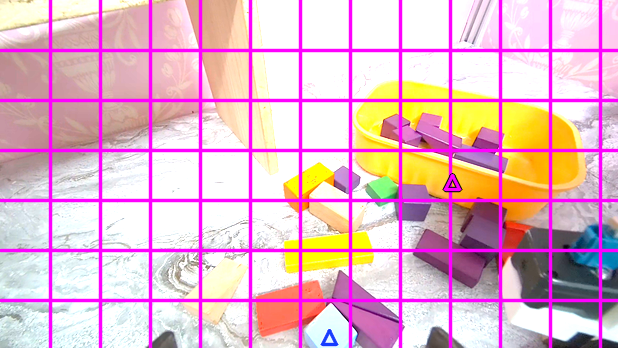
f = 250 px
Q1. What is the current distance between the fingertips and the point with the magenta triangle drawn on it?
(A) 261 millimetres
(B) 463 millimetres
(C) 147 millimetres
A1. A

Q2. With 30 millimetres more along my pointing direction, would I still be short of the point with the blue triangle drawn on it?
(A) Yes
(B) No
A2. A

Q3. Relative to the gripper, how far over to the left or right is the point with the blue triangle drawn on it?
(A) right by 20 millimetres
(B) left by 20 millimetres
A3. A

